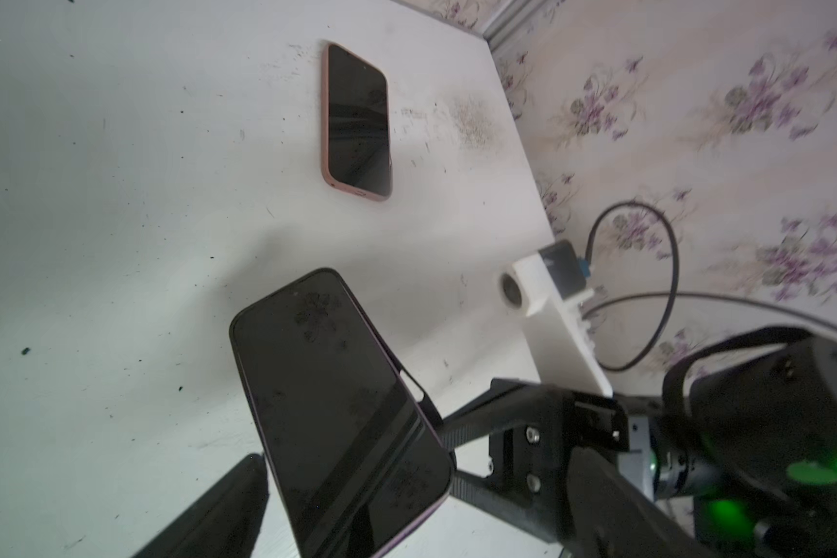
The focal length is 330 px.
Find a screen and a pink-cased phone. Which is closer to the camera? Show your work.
Screen: at (335, 415), depth ~ 15.9 cm
Pink-cased phone: at (357, 123), depth ~ 33.4 cm
Comparison: 15.9 < 33.4
Answer: screen
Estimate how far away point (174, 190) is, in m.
0.225
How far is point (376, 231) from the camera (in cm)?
33.3
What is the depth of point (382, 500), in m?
0.146
